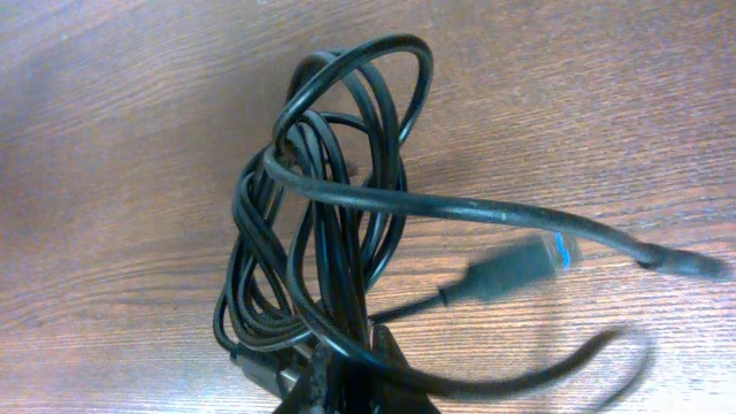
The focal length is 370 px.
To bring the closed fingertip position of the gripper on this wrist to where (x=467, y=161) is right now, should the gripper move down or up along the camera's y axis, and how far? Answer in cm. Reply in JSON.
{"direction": "up", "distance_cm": 5.9}

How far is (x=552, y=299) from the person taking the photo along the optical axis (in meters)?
0.179

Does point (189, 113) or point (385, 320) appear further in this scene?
point (189, 113)

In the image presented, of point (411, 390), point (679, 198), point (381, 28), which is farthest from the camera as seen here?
point (381, 28)

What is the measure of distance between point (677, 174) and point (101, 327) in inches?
14.97

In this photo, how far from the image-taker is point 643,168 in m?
0.175

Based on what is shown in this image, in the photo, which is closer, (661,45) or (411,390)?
(411,390)

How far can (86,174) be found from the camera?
32.3cm

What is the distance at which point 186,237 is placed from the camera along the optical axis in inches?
10.59

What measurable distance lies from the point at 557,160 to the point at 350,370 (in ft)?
0.537

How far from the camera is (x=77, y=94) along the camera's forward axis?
1.145ft

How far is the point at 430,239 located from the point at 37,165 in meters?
0.382

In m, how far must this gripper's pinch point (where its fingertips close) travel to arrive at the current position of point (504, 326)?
0.116

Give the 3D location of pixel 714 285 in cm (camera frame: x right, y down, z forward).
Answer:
(14.9, 3.4, 15.8)

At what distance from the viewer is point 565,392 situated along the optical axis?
0.561 feet

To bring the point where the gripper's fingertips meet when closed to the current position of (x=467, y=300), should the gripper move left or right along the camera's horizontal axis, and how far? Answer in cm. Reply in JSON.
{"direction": "right", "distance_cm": 5.3}

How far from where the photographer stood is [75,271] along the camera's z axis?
30.7 centimetres

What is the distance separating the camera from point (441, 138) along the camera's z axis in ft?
0.699

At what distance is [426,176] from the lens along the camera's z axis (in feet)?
0.696

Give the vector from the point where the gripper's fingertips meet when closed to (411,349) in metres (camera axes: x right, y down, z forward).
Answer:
(0.025, 0.041, 0.104)

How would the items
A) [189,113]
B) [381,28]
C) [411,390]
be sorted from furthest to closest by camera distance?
[189,113] > [381,28] > [411,390]

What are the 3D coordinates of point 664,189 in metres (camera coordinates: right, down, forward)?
(0.138, -0.008, 0.170)

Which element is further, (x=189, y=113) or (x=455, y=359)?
(x=189, y=113)

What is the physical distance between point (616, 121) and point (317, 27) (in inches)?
7.61

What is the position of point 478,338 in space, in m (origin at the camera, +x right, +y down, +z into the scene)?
(0.058, 0.067, 0.188)

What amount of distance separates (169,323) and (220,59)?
200mm

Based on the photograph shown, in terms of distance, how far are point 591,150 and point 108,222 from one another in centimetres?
34.5
